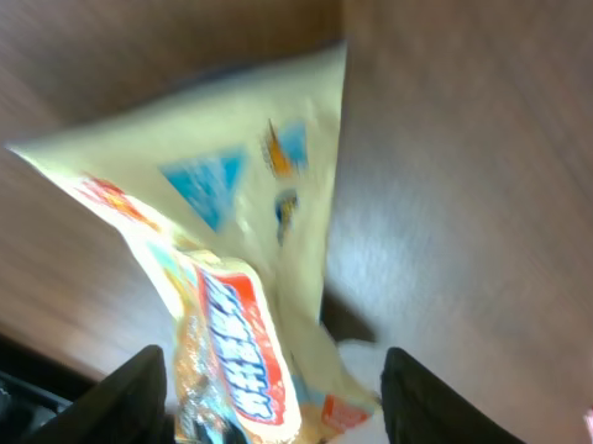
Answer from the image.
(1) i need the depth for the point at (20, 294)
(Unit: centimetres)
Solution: 24.7 centimetres from the camera.
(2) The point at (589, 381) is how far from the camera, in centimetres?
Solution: Approximately 25.7 centimetres.
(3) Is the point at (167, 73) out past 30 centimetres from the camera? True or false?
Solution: false
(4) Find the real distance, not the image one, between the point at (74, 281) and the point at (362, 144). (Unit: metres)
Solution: The distance is about 0.188 metres.
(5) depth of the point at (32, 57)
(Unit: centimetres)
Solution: About 15.3 centimetres.
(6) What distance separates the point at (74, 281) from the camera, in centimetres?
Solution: Around 23.5 centimetres.
